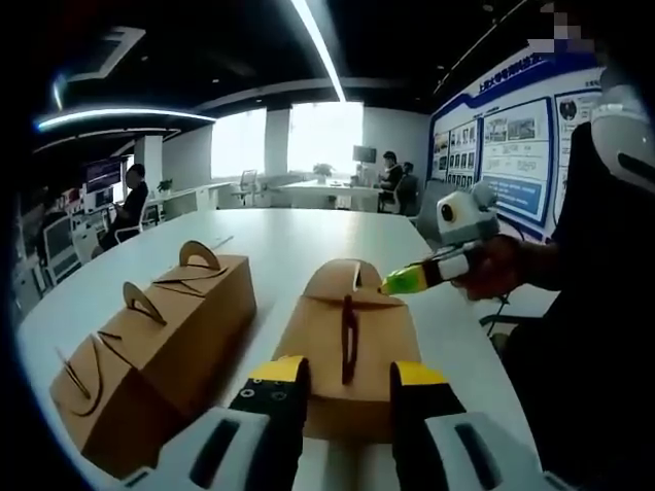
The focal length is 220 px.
The white table seen at (308, 232) and the brown paper box seen at (325, 334): distance, in centimeters?
Answer:
They're about 54 centimeters apart.
Compute the depth of the white table seen at (308, 232) in camera coordinates. [centimeters]
Answer:
Around 66 centimeters.
Who's closer to the camera, the brown paper box seen at (325, 334) or the point at (459, 102)?
Answer:
The brown paper box seen at (325, 334), by the look of it.
distance camera the point at (246, 136)
[centimeters]
Answer:
The point at (246, 136) sits about 419 centimeters away.
Given the point at (255, 105) and the point at (167, 342), return the one farther from the camera.
Answer:
the point at (255, 105)
